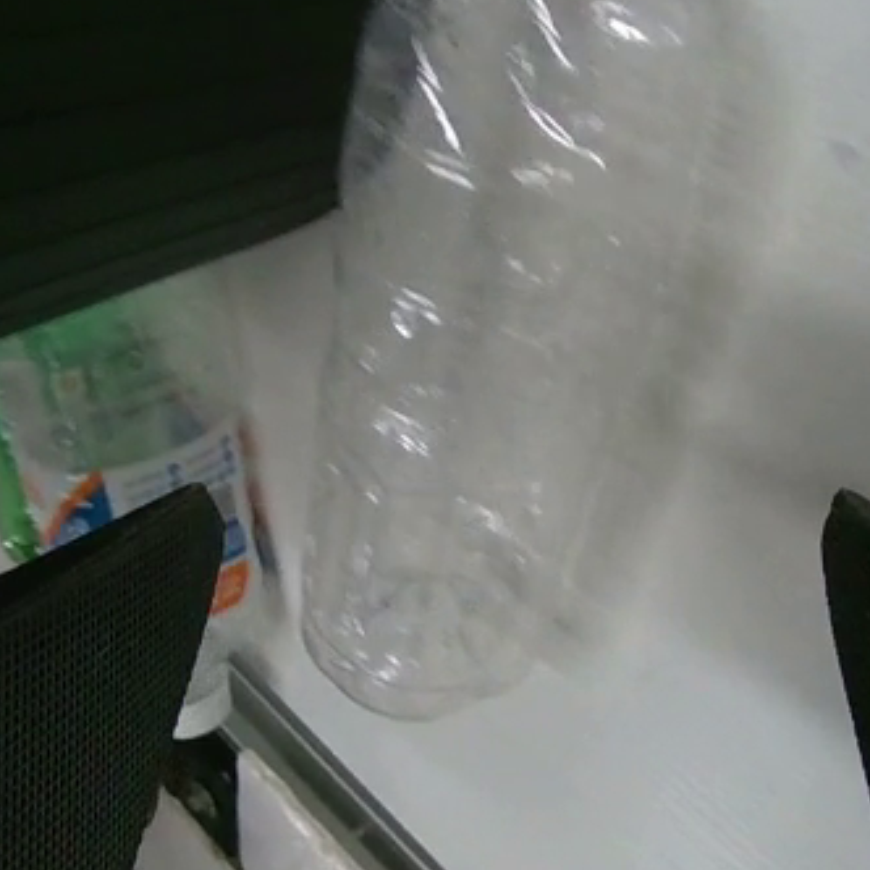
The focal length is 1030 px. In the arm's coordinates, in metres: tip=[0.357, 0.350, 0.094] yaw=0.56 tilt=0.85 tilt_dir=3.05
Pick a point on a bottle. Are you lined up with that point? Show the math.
Bottle: at (530, 108)
Spot straight below the gripper: (799, 359)
Offset right in the picture ≈ -0.034 m
Offset up in the picture ≈ 0.050 m
Picture right, in the arm's axes = (cos(yaw), sin(yaw)) = (cos(0.56), sin(0.56)) = (0.847, 0.531)
Picture up, in the arm's axes = (-sin(yaw), cos(yaw)) = (-0.531, 0.847)
Move = offset right × picture right + offset up × picture up = -0.034 × (0.847, 0.531) + 0.050 × (-0.531, 0.847) = (-0.055, 0.024) m
Goal = tip + move = (0.357, 0.350) + (-0.055, 0.024) = (0.302, 0.374) m
Length of the move = √((-0.055)² + 0.024²) = 0.060 m
Lined up (within 0.02 m)? 0.060 ≥ 0.02, so no
